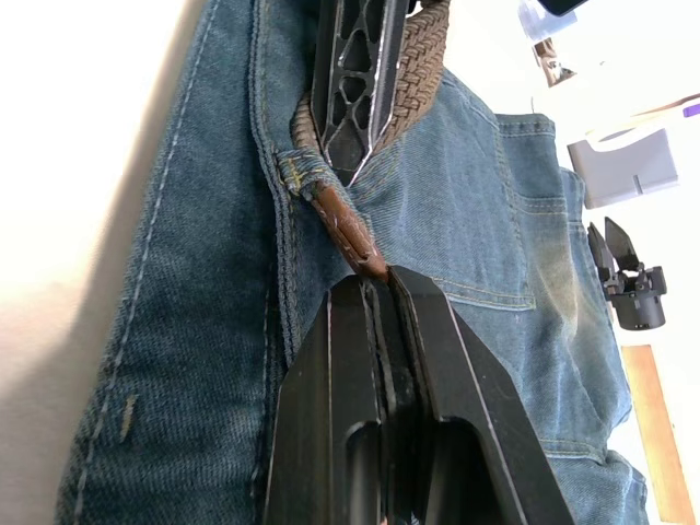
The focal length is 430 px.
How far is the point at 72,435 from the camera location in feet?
0.277

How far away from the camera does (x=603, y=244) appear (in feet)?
1.866

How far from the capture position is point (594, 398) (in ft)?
1.126

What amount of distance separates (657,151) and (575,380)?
1.453 feet

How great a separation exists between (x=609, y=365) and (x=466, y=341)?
16.55 inches

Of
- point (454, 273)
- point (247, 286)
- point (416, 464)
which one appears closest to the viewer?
point (416, 464)

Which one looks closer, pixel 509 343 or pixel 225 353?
pixel 225 353

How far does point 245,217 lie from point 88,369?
5.3 cm

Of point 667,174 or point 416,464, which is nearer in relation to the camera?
point 416,464

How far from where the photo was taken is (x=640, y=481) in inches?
13.81

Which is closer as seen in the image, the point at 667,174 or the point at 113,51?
the point at 113,51

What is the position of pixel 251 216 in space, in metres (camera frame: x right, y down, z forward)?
(-0.028, -0.012, 0.121)

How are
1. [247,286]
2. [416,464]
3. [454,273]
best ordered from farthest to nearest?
[454,273] > [247,286] > [416,464]

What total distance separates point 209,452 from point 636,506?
1.223 feet

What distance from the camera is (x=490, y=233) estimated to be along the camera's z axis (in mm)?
292

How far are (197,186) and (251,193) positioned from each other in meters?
0.016

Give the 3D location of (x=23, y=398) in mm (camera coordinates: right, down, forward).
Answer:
(-62, 27, 80)

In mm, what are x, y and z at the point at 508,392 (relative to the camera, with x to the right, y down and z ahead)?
(23, 19, 61)

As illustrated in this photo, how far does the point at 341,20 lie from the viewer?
0.144 metres

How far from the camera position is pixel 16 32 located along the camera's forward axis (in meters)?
0.096

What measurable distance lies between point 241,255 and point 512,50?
0.542 m

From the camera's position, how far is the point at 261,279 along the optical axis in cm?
11.6

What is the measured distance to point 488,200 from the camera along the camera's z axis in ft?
1.006
